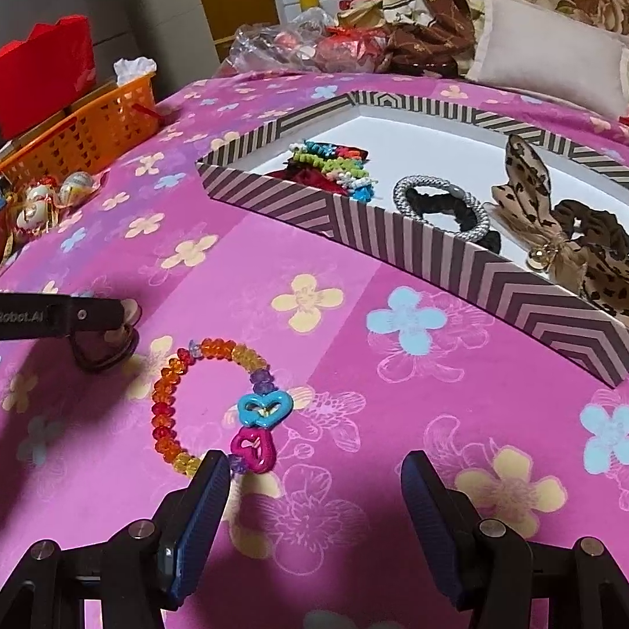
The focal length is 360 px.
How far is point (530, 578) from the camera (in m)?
0.05
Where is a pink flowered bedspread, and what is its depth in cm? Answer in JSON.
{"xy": [317, 606], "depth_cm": 10.6}
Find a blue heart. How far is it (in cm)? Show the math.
Pixel: (279, 405)
Edges: (239, 414), (292, 406)
Apparent size = sqrt((292 - 239)^2 + (414 - 406)^2) = 54 px
Actual size: about 2.3 cm
Depth = focal length * actual size / apparent size = 360 * 2.3 / 54 = 15.3 cm
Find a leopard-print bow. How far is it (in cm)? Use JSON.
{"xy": [595, 265], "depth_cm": 12.9}
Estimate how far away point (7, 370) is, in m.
0.21
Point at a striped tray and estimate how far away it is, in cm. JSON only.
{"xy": [514, 294], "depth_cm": 14.0}
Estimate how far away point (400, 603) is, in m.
0.10
